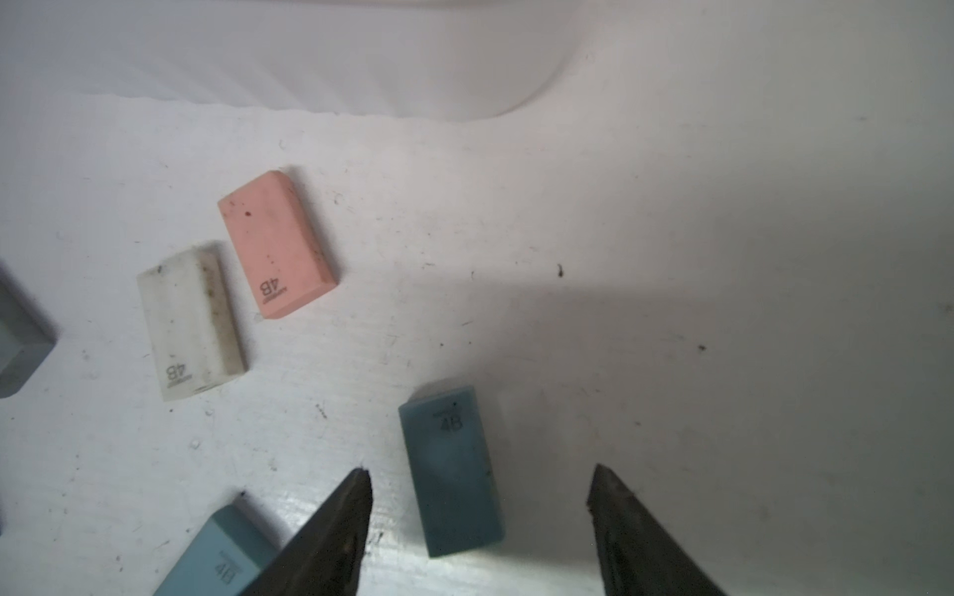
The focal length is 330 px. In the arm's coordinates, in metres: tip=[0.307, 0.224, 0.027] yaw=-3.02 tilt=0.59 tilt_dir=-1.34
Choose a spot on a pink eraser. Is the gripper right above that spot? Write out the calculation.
Pink eraser: pixel (289, 276)
Where the gripper would land: (483, 471)
Offset right in the image ≈ -0.066 m
Offset up in the image ≈ 0.058 m
Image right, in the arm's axes = (cos(yaw), sin(yaw)) = (cos(-3.02), sin(-3.02)) = (-0.993, -0.121)
Image up, in the arm's axes = (-sin(yaw), cos(yaw)) = (0.121, -0.993)
Move = offset right × image right + offset up × image up = -0.066 × (-0.993, -0.121) + 0.058 × (0.121, -0.993) = (0.073, -0.050) m
Goal = tip + move = (0.307, 0.224) + (0.073, -0.050) = (0.380, 0.174) m
Length of the move = √(0.073² + (-0.050)²) = 0.088 m
Lined up (within 0.02 m)? 0.088 ≥ 0.02, so no
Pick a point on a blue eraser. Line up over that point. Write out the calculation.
Blue eraser: pixel (448, 456)
Where the gripper would land: (483, 471)
Offset right in the image ≈ -0.012 m
Offset up in the image ≈ 0.004 m
Image right, in the arm's axes = (cos(yaw), sin(yaw)) = (cos(-3.02), sin(-3.02)) = (-0.993, -0.121)
Image up, in the arm's axes = (-sin(yaw), cos(yaw)) = (0.121, -0.993)
Move = offset right × image right + offset up × image up = -0.012 × (-0.993, -0.121) + 0.004 × (0.121, -0.993) = (0.012, -0.003) m
Goal = tip + move = (0.307, 0.224) + (0.012, -0.003) = (0.319, 0.221) m
Length of the move = √(0.012² + (-0.003)²) = 0.012 m
Lined up before the move (within 0.02 m)? 0.012 < 0.02, so yes
